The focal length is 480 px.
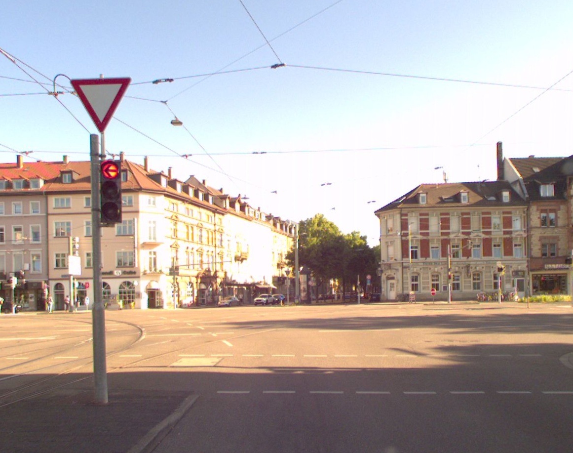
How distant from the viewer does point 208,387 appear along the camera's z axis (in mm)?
7094

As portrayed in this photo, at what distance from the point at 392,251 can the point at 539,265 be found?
17.4 metres

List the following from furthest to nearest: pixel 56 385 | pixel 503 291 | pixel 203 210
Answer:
pixel 203 210
pixel 503 291
pixel 56 385

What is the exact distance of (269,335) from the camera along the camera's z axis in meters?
15.0

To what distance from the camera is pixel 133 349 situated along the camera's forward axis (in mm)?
11940

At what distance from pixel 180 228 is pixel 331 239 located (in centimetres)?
2172

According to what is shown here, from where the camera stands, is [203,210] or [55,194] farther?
[203,210]

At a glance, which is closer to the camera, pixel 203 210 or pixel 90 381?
pixel 90 381

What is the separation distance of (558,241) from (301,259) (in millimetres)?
32525

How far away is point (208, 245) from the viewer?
71679 millimetres

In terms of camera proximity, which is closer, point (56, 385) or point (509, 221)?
point (56, 385)

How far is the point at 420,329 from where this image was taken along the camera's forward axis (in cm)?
1673

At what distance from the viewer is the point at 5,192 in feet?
192

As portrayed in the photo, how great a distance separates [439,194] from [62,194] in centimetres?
4634

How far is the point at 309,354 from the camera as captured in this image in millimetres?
10541

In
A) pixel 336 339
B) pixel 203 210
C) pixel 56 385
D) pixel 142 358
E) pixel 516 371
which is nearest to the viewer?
pixel 56 385

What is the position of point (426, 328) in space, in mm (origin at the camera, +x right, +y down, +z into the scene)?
(4996, 3629, 16858)

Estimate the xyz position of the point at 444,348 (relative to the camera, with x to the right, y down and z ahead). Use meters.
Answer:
(3.89, 2.96, 11.49)

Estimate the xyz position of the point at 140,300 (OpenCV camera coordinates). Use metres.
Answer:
(-17.75, 8.86, 57.30)

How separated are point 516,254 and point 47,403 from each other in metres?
61.6

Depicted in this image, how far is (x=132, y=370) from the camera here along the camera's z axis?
27.2 feet

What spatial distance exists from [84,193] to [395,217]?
1492 inches

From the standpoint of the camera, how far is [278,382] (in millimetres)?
7418
